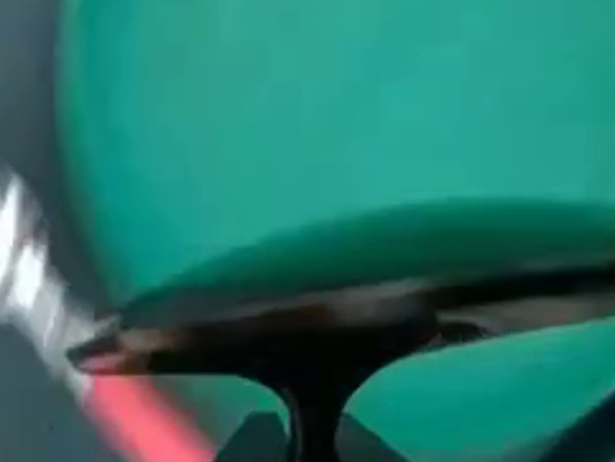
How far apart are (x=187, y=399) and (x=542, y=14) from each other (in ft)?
0.63

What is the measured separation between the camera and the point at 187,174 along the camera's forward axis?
10.57 inches

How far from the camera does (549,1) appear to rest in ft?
1.05

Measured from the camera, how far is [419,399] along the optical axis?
0.30 metres

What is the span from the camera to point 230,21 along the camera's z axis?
0.915 ft

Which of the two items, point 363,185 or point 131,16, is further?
point 363,185

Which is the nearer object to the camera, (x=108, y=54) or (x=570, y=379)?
(x=108, y=54)

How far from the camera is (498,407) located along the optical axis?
0.31m

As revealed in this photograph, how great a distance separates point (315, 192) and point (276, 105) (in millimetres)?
32

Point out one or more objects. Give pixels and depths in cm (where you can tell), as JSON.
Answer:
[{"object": "silver spoon", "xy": [521, 297]}, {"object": "fork", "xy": [14, 271], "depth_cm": 27.0}]

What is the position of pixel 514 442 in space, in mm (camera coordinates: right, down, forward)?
(78, 82, 320)

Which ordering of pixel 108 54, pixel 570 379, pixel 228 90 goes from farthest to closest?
pixel 570 379 → pixel 228 90 → pixel 108 54

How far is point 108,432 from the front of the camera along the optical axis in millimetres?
292

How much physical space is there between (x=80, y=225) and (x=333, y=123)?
94 millimetres

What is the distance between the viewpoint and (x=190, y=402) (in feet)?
0.96

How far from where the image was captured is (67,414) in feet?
0.93

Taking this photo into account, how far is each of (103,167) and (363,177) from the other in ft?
0.30

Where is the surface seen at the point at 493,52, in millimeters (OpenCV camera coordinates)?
(67, -64, 316)
